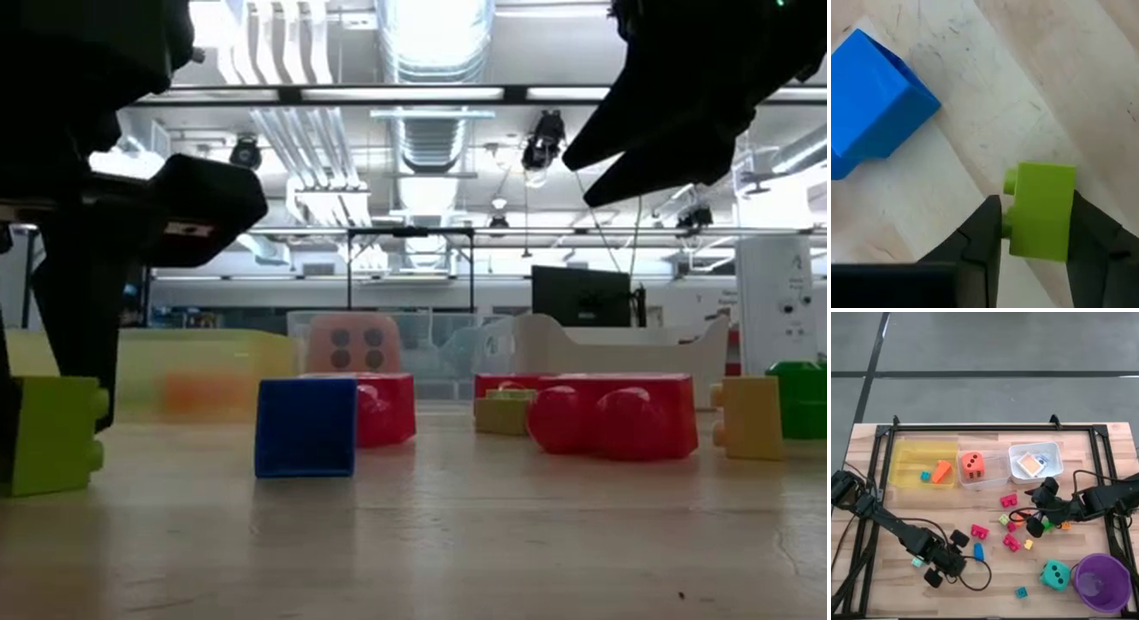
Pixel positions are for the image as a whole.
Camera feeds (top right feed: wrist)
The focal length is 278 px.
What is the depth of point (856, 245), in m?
0.132
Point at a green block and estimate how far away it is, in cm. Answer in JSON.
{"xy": [1040, 210], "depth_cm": 9.0}
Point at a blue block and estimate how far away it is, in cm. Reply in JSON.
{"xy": [861, 103], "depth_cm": 9.9}
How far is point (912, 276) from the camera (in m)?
0.035
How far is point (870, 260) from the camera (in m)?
0.131
